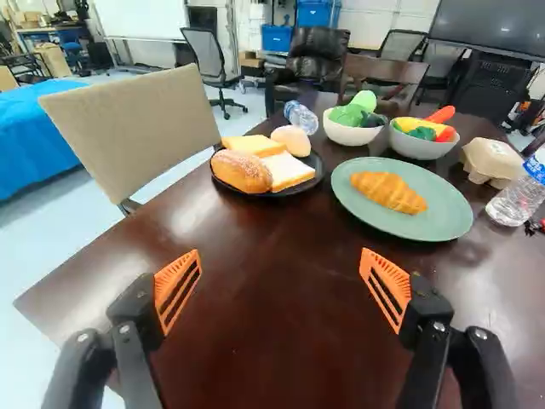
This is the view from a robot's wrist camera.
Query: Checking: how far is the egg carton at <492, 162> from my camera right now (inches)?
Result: 17 inches
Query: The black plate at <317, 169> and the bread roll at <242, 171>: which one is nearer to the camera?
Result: The bread roll
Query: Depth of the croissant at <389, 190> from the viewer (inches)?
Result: 15 inches
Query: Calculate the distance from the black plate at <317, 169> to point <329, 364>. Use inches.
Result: 14 inches
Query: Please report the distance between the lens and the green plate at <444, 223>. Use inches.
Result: 14 inches
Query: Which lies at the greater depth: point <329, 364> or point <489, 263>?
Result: Point <489, 263>
